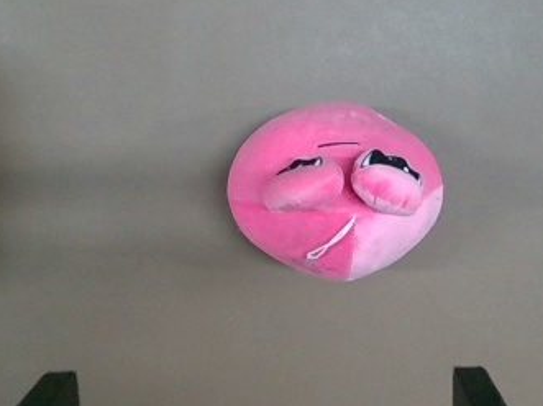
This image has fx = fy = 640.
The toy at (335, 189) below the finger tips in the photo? No.
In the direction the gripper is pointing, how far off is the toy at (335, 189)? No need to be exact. 29 cm more.
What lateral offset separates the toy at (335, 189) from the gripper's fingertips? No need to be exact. Something like 3 cm right.
